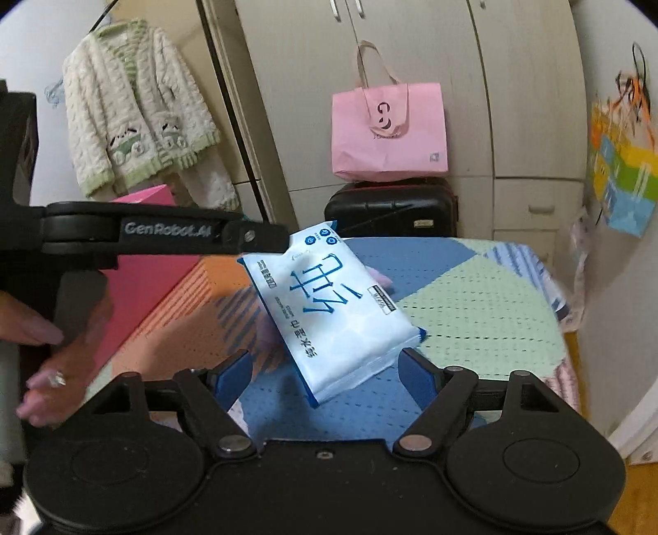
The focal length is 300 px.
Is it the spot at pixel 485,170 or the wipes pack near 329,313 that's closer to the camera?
the wipes pack near 329,313
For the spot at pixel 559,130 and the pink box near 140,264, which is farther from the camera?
the spot at pixel 559,130
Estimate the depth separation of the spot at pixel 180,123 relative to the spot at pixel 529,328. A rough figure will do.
approximately 747 mm
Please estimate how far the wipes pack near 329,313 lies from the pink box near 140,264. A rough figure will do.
approximately 227 mm
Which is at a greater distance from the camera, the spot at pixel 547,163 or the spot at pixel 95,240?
the spot at pixel 547,163
